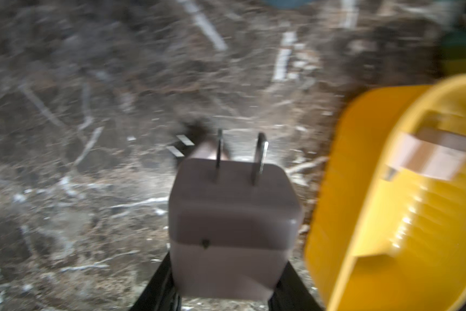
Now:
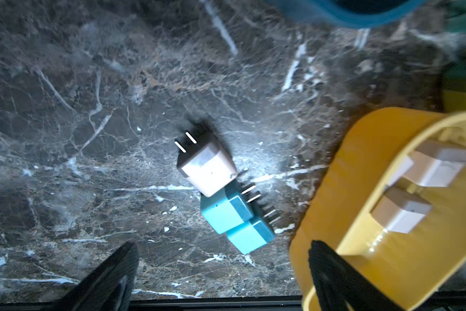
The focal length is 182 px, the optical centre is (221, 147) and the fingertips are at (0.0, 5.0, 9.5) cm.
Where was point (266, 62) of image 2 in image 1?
[255, 54]
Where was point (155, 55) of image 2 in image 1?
[140, 60]
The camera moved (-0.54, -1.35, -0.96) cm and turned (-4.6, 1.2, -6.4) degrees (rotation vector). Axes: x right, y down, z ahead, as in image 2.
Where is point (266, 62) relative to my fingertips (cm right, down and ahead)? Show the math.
Same point in image 1: (255, 54)
Lens distortion: small
With the camera's turn undone = (255, 54) rotated by (4.6, -1.2, 6.4) degrees = (264, 40)
Parallax in y = 40 − 62 = -22 px
Pixels from centre = 40 − 147 = -107 px
Depth = (focal length × move down − pixels from centre × move ahead) / parallax = (182 × (-1.35) − (-107) × (-0.96)) / (-22) = (-245.7 − 102.72) / (-22) = -348.42 / (-22) = 15.8 cm
Right of the camera ≈ 3.9 cm
Down from the camera ≈ -6.9 cm
Offset = (right, down, depth) − fingertips = (3.9, -6.9, 15.8) − (0.0, 5.0, 9.5) = (3.9, -11.9, 6.3) cm
Between the fingers? no
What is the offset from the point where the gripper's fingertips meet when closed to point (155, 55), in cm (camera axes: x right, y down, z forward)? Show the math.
Same point in image 1: (140, 60)
Lens distortion: small
With the camera's turn undone = (140, 60) rotated by (4.6, -1.2, 6.4) degrees = (143, 31)
Parallax in y = 31 − 55 = -24 px
Pixels from centre = 31 − 147 = -116 px
Depth = (focal length × move down − pixels from centre × move ahead) / parallax = (182 × (-1.35) − (-116) × (-0.96)) / (-24) = (-245.7 − 111.36) / (-24) = -357.06 / (-24) = 14.9 cm
Right of the camera ≈ -5.4 cm
Down from the camera ≈ -7.0 cm
Offset = (right, down, depth) − fingertips = (-5.4, -7.0, 14.9) − (0.0, 5.0, 9.5) = (-5.4, -12.0, 5.4) cm
Between the fingers? no
